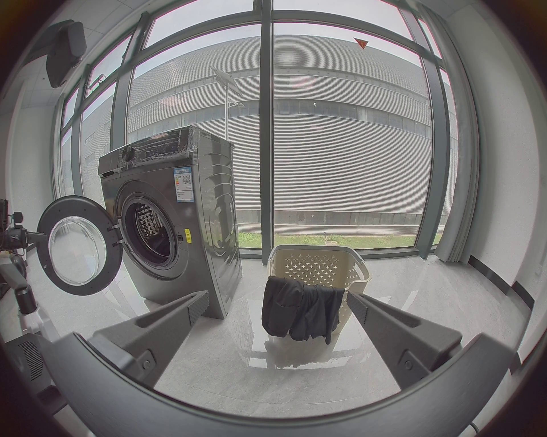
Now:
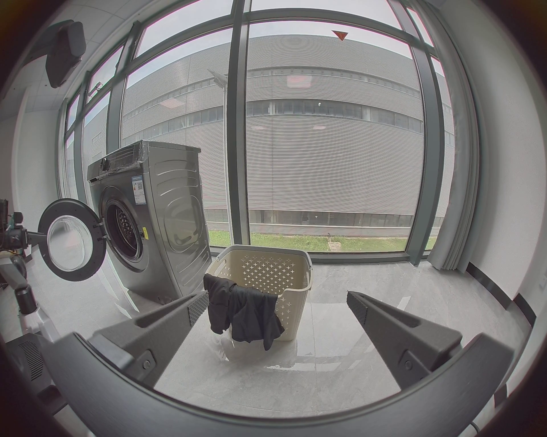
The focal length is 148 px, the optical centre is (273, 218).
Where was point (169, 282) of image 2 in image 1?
[210, 289]
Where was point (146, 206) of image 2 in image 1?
[193, 203]
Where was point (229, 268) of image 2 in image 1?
[275, 269]
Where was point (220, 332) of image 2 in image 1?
[283, 332]
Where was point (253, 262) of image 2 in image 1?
[298, 261]
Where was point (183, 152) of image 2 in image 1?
[223, 146]
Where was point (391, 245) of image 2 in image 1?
[403, 241]
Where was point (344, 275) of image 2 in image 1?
hidden
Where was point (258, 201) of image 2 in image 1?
[286, 200]
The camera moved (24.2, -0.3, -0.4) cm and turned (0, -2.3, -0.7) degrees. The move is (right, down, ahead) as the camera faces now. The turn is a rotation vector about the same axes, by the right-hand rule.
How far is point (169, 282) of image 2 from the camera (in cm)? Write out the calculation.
Match in image 1: (210, 289)
Lens distortion: too large to triangulate
Depth: about 56.6 cm
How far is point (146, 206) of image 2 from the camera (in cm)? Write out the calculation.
Match in image 1: (193, 203)
Lens distortion: too large to triangulate
Depth: about 44.9 cm
